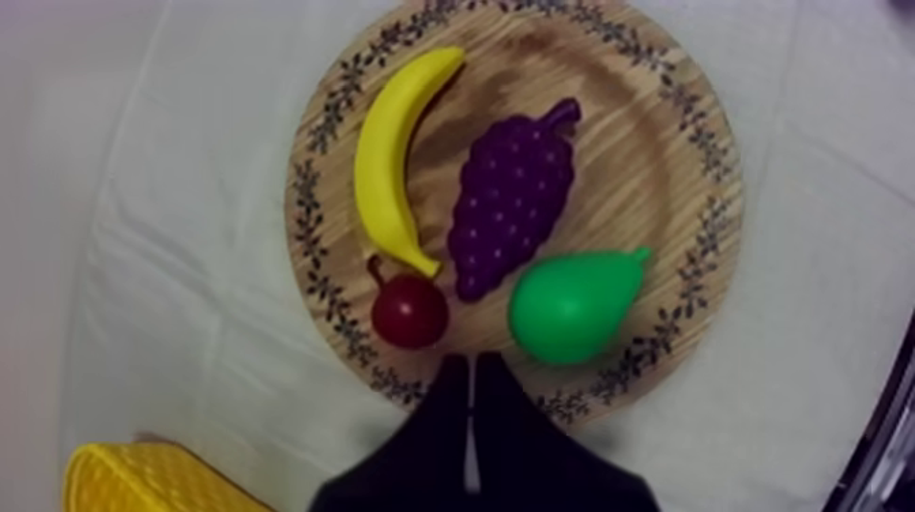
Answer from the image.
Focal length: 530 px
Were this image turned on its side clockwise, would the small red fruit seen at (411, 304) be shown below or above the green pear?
Above.

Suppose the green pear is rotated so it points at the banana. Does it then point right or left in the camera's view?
Left.

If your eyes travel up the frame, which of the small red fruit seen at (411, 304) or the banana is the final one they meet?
The banana.

